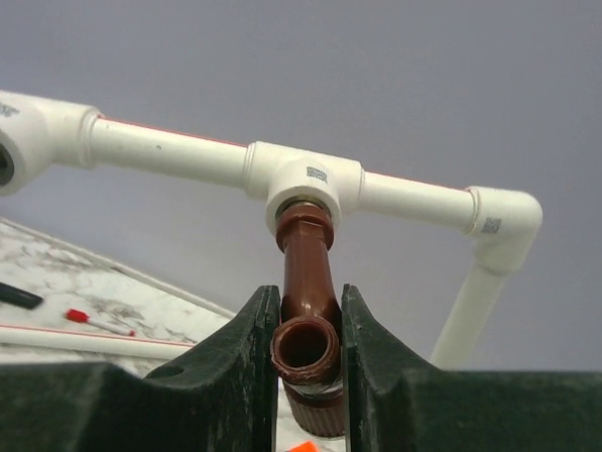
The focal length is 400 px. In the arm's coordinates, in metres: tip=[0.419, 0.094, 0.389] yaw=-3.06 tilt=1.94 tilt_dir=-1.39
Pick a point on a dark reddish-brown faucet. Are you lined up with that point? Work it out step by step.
Dark reddish-brown faucet: pixel (306, 345)
Where the gripper would land if lowered straight down: (310, 296)
Offset right in the picture ≈ -0.002 m
Offset up in the picture ≈ -0.032 m
Picture right, in the arm's axes = (cos(yaw), sin(yaw)) = (cos(-3.06), sin(-3.06)) = (-0.997, -0.082)
Picture up, in the arm's axes = (-sin(yaw), cos(yaw)) = (0.082, -0.997)
Move = offset right × picture right + offset up × picture up = -0.002 × (-0.997, -0.082) + (-0.032) × (0.082, -0.997) = (-0.001, 0.032) m
Goal = tip + move = (0.419, 0.094) + (-0.001, 0.032) = (0.418, 0.126) m
Length of the move = √((-0.001)² + 0.032²) = 0.032 m
Lined up (within 0.02 m)? 0.032 ≥ 0.02, so no
